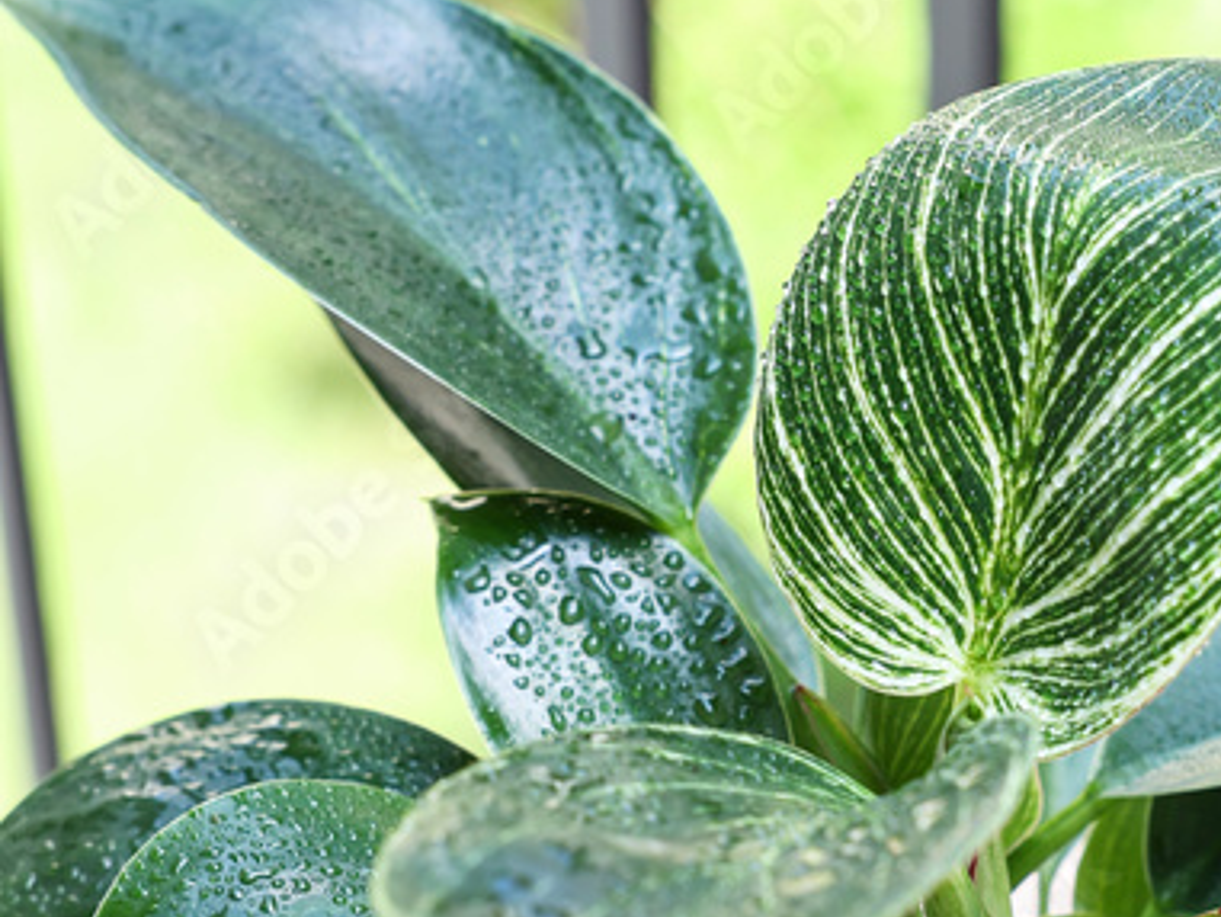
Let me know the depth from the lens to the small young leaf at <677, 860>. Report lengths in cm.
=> approximately 59.1 centimetres
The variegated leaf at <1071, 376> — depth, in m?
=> approximately 0.659 metres
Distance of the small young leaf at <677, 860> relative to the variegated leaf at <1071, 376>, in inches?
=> approximately 4.4 inches
